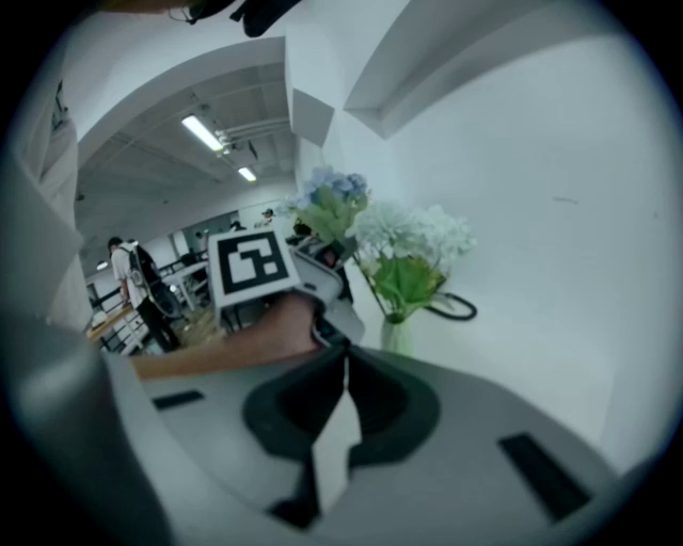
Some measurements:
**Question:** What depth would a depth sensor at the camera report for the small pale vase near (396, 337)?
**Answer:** I'd say 21.8 centimeters.

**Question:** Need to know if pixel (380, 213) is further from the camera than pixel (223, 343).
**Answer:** yes

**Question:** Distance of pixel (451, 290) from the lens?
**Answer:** The camera is 44.9 centimeters from pixel (451, 290).

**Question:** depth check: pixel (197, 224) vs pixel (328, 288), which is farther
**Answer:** Farther: pixel (197, 224)

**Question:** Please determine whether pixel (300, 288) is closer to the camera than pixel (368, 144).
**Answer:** yes

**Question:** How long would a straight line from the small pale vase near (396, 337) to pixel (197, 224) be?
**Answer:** It's about 668.8 centimeters.

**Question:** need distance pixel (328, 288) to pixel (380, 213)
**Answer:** 8.9 centimeters

